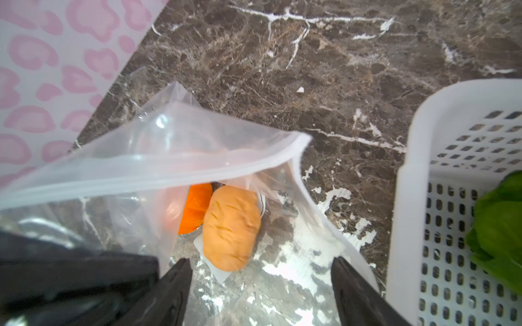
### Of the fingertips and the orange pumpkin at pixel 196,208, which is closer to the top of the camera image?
The orange pumpkin at pixel 196,208 is nearer the top of the camera image than the fingertips.

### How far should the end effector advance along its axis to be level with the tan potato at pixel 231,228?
Only counting the approach direction, the tan potato at pixel 231,228 is forward of the fingertip plane by 7.6cm.

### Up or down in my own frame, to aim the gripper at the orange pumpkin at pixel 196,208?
In gripper coordinates, the vertical direction toward the orange pumpkin at pixel 196,208 is down.

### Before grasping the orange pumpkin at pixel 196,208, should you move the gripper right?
nope

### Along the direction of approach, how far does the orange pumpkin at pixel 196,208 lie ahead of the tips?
The forward offset of the orange pumpkin at pixel 196,208 from the gripper's fingertips along the approach axis is 11.9cm.

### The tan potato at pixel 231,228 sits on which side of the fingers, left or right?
From the hand's current position, the tan potato at pixel 231,228 is to the left.

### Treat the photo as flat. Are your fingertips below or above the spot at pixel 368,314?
The fingertips appear above the spot at pixel 368,314 in the photo.

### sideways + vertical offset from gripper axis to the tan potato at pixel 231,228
The alignment correction needed for the tan potato at pixel 231,228 in the gripper's frame is 2.7cm left and 5.1cm down.

